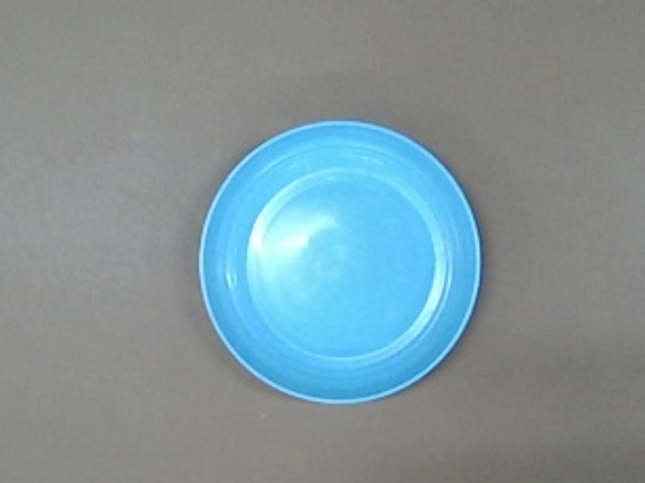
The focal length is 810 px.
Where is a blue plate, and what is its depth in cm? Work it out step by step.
Pixel: (342, 235)
Edges: (340, 122), (340, 402)
Apparent span = 402 - 122 = 280 px
Real span ≈ 19.8 cm
Distance from the camera = focal length * real span / apparent span = 810 * 19.8 / 280 = 57.3 cm
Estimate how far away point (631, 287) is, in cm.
59.5
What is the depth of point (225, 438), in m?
0.615
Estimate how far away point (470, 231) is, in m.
0.574
